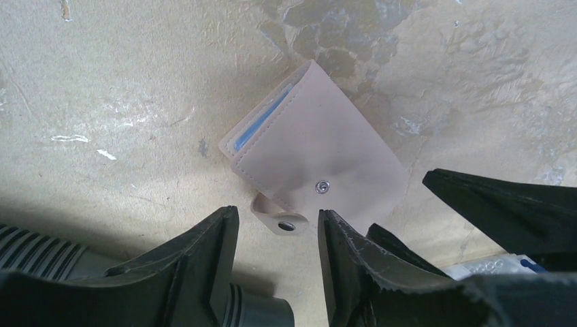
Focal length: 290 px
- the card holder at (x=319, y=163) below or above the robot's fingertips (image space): above
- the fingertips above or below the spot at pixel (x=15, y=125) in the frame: below
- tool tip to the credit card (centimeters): 5
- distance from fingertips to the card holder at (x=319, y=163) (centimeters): 4
